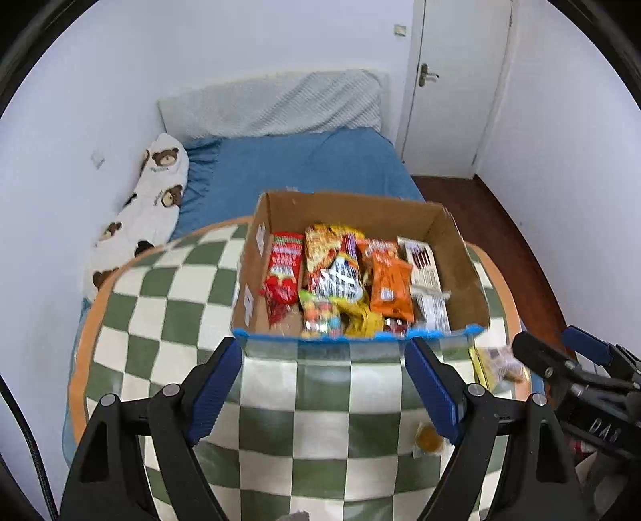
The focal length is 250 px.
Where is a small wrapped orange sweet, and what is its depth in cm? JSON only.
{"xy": [428, 439], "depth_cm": 28.8}
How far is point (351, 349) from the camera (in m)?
0.29
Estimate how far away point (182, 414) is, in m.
0.06
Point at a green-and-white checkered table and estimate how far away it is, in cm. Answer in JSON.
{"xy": [168, 313], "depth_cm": 35.6}
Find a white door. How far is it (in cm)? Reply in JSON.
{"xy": [453, 80], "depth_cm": 121.2}
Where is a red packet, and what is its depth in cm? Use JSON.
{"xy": [283, 273], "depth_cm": 41.0}
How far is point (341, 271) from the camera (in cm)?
39.2
